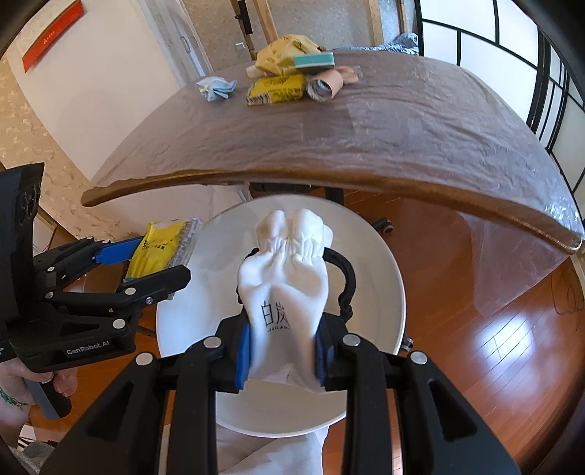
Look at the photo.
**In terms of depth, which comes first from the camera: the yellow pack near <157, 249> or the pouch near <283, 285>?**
pouch

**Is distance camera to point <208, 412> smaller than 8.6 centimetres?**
Yes

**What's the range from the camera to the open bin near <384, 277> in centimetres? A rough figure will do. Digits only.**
21

